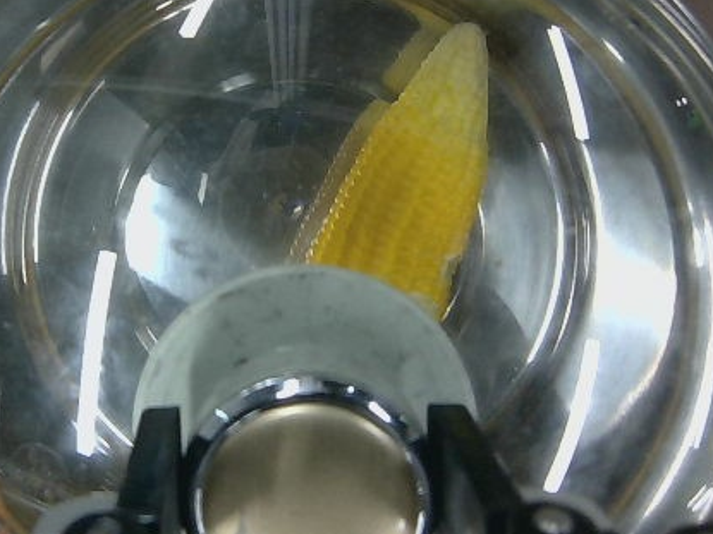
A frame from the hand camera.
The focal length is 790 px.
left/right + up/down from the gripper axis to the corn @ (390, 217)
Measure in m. 0.031 m to the right, 0.035 m up
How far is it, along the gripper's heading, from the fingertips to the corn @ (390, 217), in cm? about 8.0 cm
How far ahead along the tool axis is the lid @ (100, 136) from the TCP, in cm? about 8.7 cm
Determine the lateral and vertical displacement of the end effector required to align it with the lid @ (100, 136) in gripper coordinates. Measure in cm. 5.6 cm to the left, 5.9 cm up
